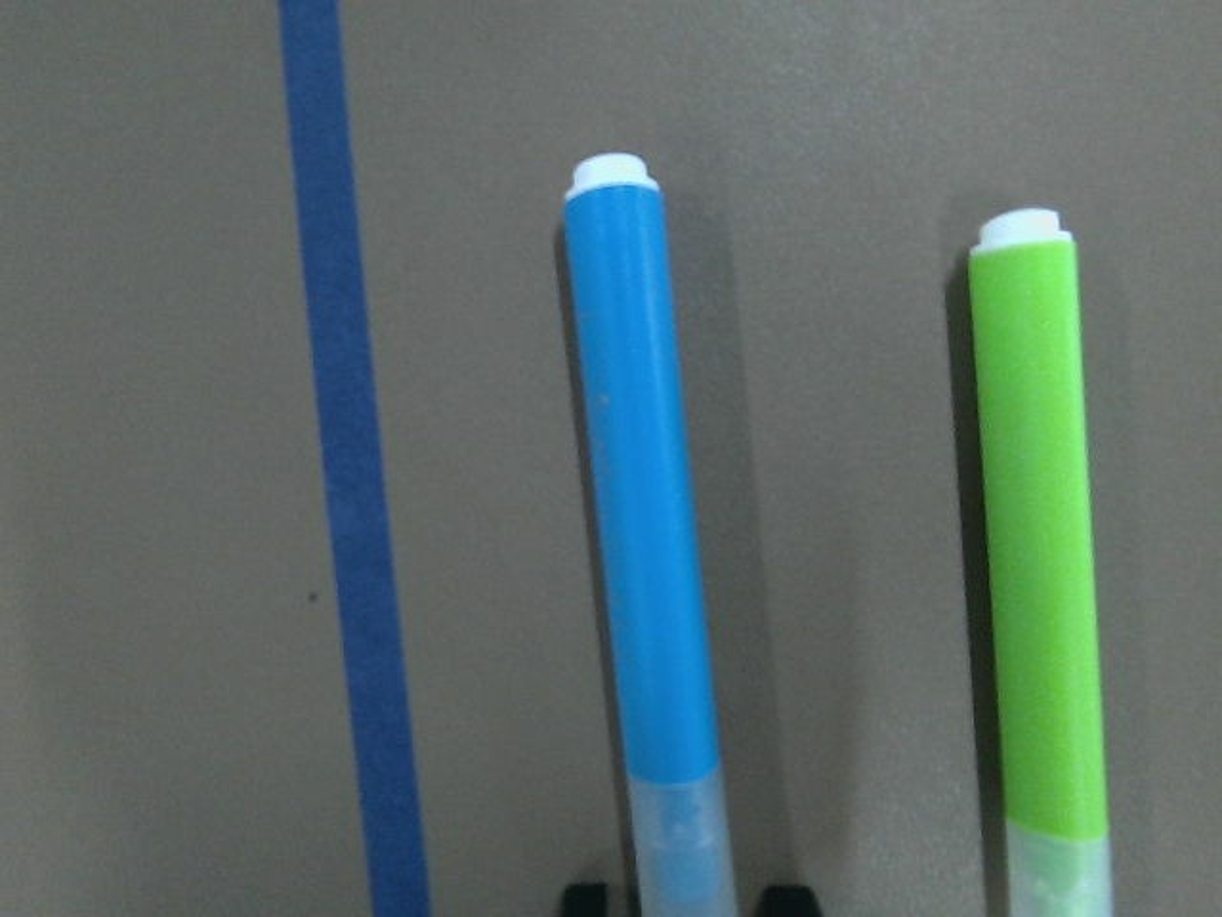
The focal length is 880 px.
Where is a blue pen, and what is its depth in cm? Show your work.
Location: (613, 211)
Endpoints: (600, 542), (693, 532)
Size in pixels = √((693 − 600)² + (542 − 532)²) = 94 px
Physical size ≈ 1.5 cm
Depth = focal length × physical size ÷ size in pixels = 880 × 1.5 ÷ 94 = 14.0 cm
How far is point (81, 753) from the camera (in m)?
0.149
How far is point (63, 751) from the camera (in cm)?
14.9
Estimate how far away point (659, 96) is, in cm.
14.6
